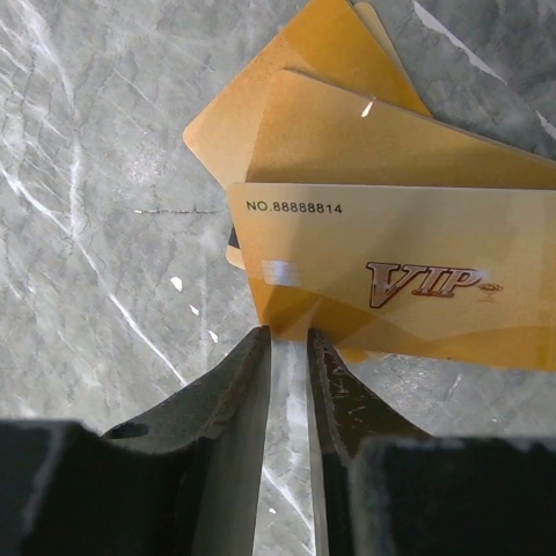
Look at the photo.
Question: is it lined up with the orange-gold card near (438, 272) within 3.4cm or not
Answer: No.

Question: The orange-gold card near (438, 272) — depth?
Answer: 13.1cm.

